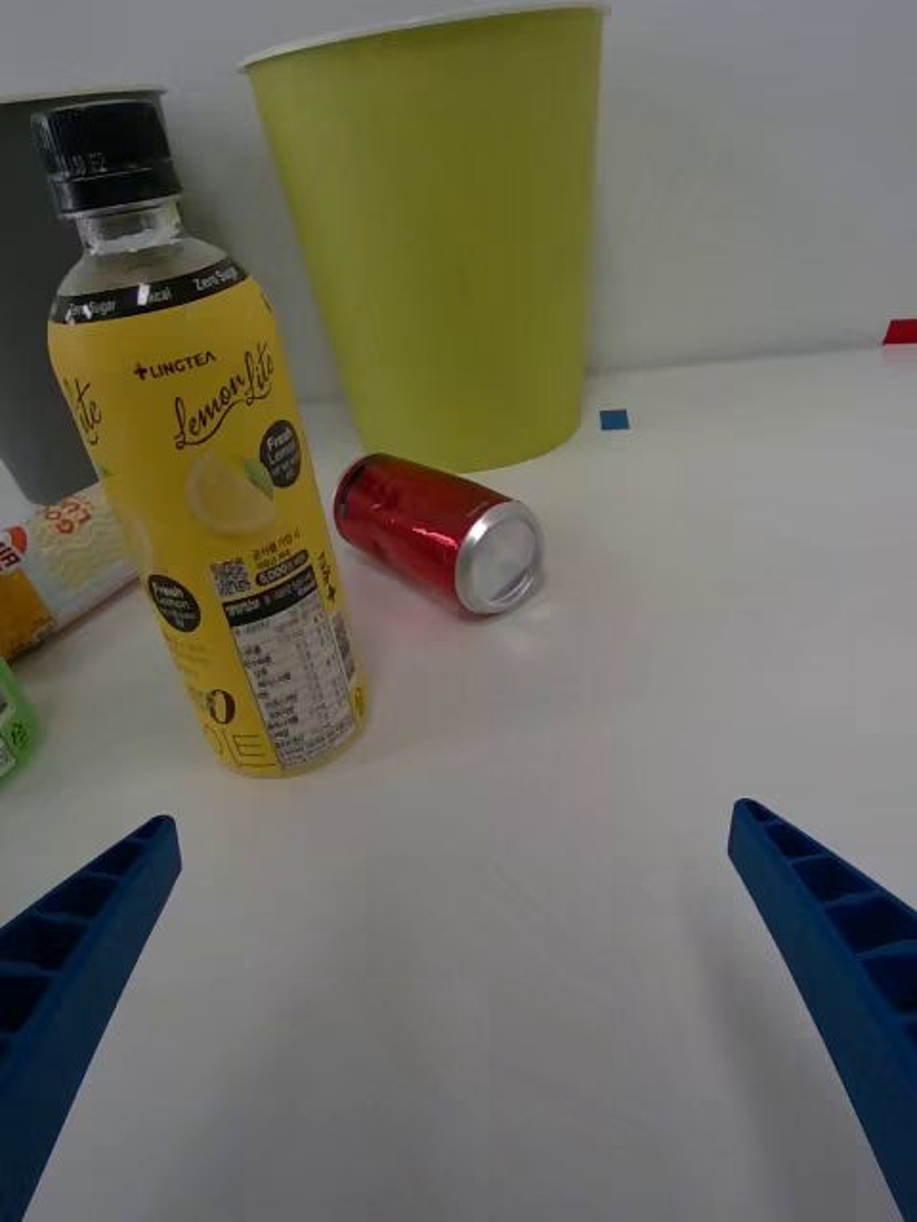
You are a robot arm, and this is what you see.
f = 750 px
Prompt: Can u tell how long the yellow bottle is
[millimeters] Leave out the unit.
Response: 203

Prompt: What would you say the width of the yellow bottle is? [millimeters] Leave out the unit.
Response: 58

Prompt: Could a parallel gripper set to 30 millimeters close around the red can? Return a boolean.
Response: False

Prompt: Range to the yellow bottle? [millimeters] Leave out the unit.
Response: 193

